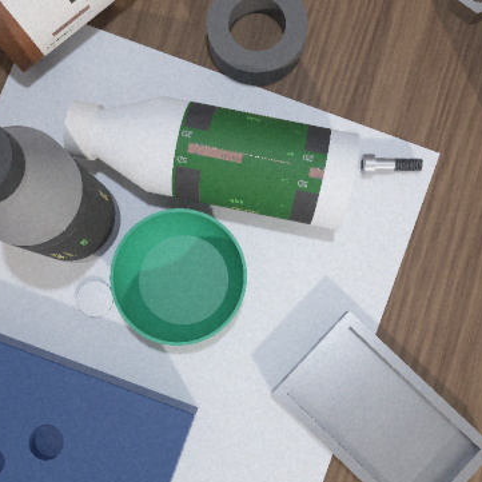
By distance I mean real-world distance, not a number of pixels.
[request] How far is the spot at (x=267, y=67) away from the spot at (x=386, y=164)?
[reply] 9cm
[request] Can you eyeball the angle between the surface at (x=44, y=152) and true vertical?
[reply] 23 deg
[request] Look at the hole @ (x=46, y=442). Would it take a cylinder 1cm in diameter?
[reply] yes
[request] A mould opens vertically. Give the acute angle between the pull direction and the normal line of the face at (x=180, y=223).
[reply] 68 deg
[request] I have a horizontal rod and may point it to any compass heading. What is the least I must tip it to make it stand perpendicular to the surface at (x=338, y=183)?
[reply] 73 deg
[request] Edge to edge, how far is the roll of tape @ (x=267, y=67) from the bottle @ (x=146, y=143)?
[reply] 3cm
